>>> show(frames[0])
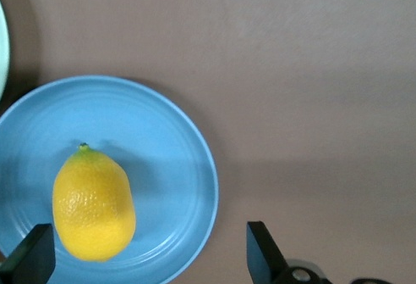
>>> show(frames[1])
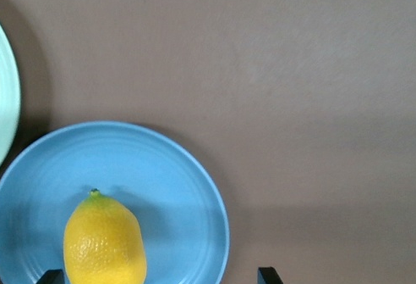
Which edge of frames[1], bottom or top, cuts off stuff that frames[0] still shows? bottom
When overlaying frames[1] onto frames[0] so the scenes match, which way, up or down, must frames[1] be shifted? up
